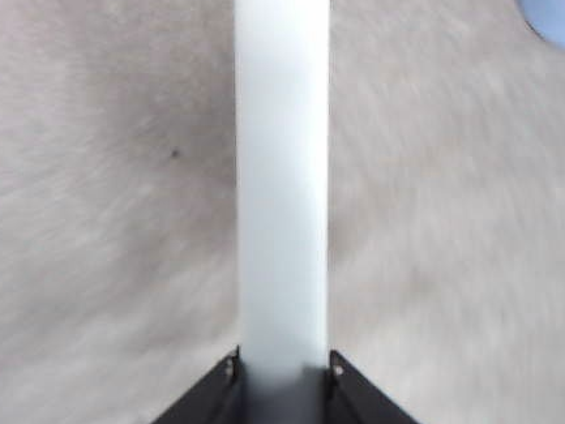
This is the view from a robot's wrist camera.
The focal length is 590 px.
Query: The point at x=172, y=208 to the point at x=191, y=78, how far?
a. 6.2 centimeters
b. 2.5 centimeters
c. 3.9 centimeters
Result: a.
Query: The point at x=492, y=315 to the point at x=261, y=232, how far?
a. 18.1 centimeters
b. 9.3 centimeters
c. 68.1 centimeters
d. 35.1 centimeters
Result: a.
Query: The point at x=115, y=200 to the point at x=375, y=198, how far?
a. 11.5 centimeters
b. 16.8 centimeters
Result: a.
